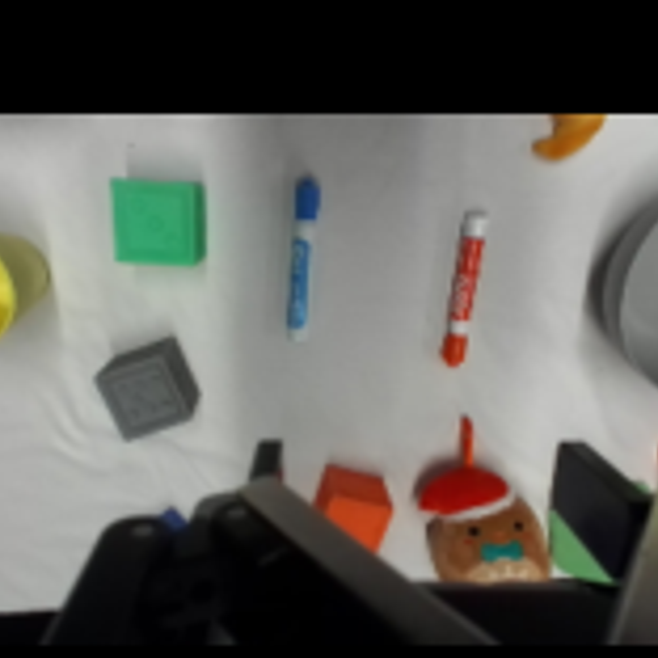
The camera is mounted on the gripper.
- depth reading for the red pen at x=466, y=288: 421 millimetres
- distance from the blue pen at x=301, y=250 to the red pen at x=466, y=288: 136 millimetres
- distance camera to the surface at x=588, y=537: 125 millimetres
- measured depth of the blue pen at x=301, y=250: 408 millimetres
- the surface at x=482, y=508 camera depth: 445 millimetres
- camera depth of the surface at x=352, y=196: 418 millimetres
- the surface at x=225, y=175 z-depth: 406 millimetres
